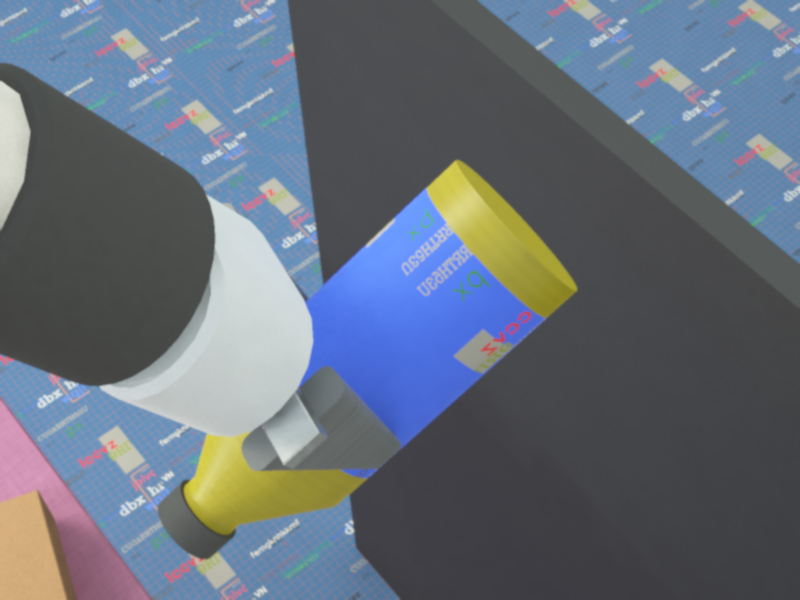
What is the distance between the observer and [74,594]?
2.695ft

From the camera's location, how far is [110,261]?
0.360m

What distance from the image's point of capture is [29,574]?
2.585 ft

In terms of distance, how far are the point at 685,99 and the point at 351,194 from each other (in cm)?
121.8

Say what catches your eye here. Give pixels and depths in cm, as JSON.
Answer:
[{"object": "bottle", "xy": [391, 345], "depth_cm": 47.4}]

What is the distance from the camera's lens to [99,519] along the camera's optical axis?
1.736 m

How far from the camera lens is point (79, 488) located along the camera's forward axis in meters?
1.761

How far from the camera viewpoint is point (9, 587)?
2.571ft

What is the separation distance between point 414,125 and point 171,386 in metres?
0.497

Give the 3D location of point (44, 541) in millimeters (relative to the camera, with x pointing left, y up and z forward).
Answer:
(213, -145, 799)

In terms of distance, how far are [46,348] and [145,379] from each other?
35 mm

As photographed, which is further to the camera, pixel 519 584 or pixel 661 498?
pixel 519 584

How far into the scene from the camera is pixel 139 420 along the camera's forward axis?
5.957 ft

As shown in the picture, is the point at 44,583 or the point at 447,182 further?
the point at 44,583

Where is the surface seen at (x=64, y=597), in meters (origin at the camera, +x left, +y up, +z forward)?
(0.196, -0.174, 0.779)

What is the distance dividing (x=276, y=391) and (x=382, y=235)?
0.307 ft

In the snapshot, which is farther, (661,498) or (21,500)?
(661,498)

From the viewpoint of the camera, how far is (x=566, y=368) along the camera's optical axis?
2.907 ft
